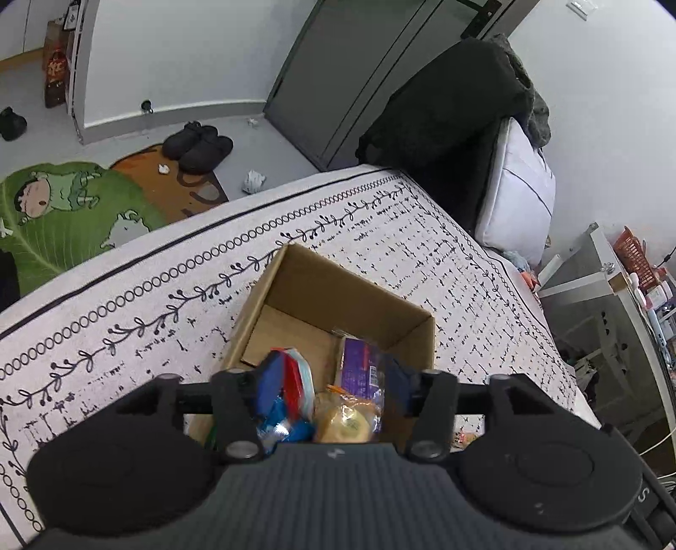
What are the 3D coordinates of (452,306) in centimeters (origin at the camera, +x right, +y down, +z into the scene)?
(17.9, 3.7, 45.3)

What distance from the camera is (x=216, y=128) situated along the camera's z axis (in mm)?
1178

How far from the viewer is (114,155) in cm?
84.1

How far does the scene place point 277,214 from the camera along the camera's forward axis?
1.266 feet

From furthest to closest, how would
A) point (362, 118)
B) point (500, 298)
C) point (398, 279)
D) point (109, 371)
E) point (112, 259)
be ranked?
point (362, 118)
point (500, 298)
point (398, 279)
point (112, 259)
point (109, 371)

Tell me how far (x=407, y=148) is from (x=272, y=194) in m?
0.291

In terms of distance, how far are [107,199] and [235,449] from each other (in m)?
0.999

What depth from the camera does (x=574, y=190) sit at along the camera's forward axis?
728 millimetres

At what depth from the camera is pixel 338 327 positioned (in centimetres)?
32.1

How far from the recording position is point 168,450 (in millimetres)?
54

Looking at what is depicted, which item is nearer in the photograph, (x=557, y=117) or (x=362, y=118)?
(x=557, y=117)

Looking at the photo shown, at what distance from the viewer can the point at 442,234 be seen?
54.9 cm

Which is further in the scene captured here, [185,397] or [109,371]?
[109,371]

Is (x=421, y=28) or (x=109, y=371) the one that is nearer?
(x=109, y=371)

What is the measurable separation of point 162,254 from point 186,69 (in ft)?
3.502

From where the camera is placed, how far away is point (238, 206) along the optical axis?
1.216 ft

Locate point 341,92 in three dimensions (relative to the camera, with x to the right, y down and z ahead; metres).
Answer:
(0.028, -0.778, 1.125)

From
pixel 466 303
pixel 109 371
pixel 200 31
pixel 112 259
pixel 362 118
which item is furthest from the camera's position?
pixel 362 118

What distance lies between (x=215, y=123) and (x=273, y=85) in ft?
1.172

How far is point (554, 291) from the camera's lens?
0.640m

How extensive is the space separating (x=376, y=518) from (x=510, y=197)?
2.142 ft

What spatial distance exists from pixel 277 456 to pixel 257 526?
20mm

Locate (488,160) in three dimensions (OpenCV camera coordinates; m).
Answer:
(0.300, -0.236, 0.529)
